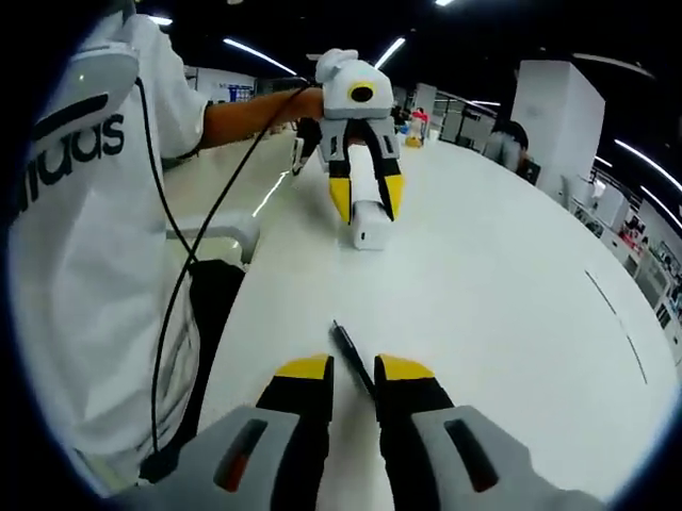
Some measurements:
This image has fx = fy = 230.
How far is the point at (305, 210) from where the picture was taken? Tell me briefly.

From where the picture was taken, the point at (305, 210) is about 298mm away.

How far is the point at (471, 235) from where the picture was taken? Tell me briefly.

From where the picture was taken, the point at (471, 235) is about 303mm away.

How far is the point at (370, 130) from where the picture was taken? Tell me briefly.

From where the picture was taken, the point at (370, 130) is about 239mm away.

How far is the point at (476, 407) from where the picture was taken? Tell me briefly.

From where the picture was taken, the point at (476, 407) is about 114mm away.

How far is the point at (500, 393) from where the picture was taken? Tell me briefly.

From where the picture was taken, the point at (500, 393) is about 120mm away.

How far is the point at (477, 257) from where the picture was taken? Tell me briefly.

From where the picture was taken, the point at (477, 257) is about 261mm away.

What is the distance between the camera and the point at (538, 211)? Tell me briefly.

From the lens, the point at (538, 211) is about 533mm away.

